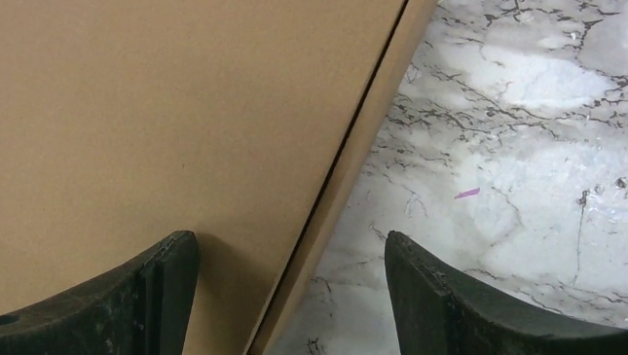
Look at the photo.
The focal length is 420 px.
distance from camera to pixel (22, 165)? Roughly 170 mm.
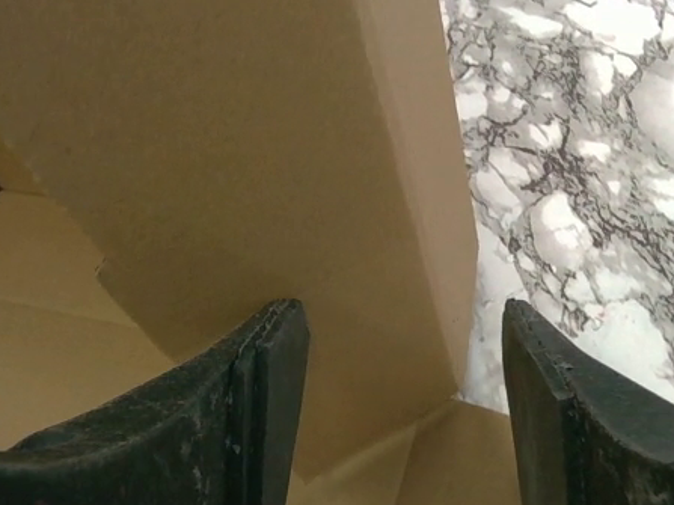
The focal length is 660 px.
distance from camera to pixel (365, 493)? Roughly 215 mm.
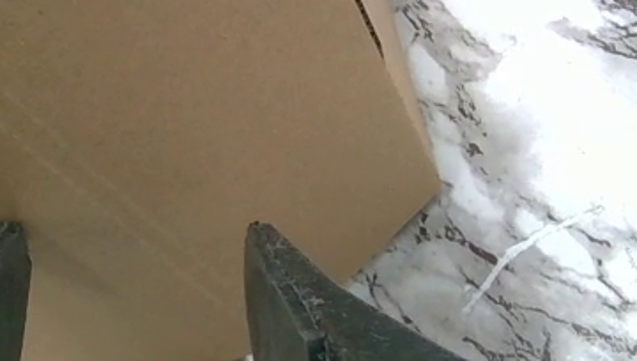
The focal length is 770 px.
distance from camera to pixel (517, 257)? Roughly 214 mm.
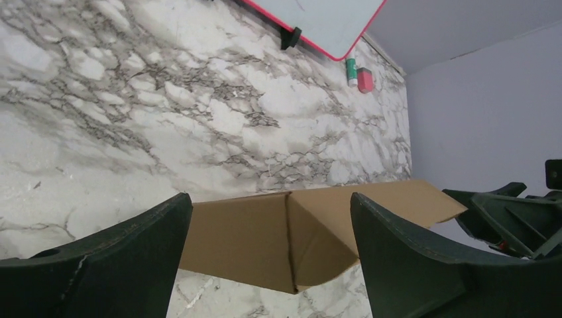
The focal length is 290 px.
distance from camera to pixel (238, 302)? Roughly 354 mm.
